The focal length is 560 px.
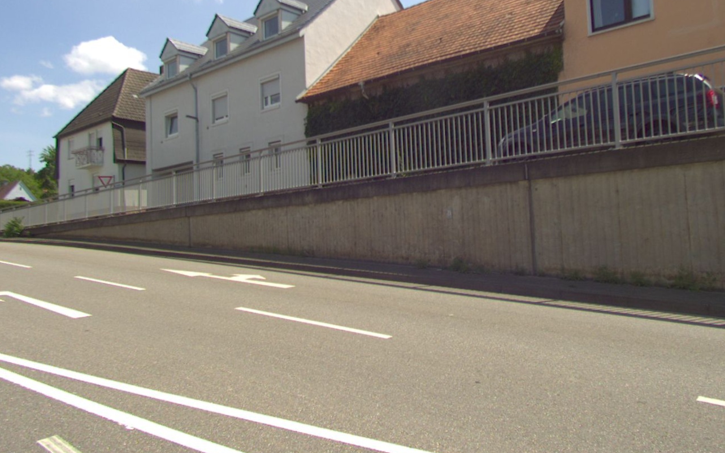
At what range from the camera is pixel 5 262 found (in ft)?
54.0

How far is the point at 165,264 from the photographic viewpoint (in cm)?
1517

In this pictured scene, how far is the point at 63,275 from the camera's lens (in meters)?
13.0

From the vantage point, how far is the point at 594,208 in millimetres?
9194

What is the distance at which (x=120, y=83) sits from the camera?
39.9m

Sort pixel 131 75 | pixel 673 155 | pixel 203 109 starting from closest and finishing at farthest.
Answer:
pixel 673 155
pixel 203 109
pixel 131 75

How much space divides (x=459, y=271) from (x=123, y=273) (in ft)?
25.9

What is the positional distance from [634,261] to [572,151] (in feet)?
8.14

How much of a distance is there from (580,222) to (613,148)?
162 cm

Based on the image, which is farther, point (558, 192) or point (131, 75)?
point (131, 75)

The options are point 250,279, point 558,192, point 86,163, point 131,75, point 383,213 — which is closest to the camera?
point 558,192

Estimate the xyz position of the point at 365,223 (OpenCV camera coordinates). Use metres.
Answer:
(0.07, -0.06, 12.81)

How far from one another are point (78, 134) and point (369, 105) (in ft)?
85.7

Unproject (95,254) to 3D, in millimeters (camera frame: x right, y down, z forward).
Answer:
(-8862, 886, 19182)

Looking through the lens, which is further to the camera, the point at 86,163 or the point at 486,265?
the point at 86,163

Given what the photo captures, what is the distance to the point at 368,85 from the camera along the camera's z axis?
21202 millimetres

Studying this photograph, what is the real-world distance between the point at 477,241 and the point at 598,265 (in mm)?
2354

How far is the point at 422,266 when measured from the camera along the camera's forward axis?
1149 cm

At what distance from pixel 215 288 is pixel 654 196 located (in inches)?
298

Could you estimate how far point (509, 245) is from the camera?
33.8 feet

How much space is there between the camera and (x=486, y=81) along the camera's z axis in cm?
1796

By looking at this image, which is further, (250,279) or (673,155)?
(250,279)

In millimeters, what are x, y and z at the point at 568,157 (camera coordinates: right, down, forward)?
(3492, -1134, 9383)
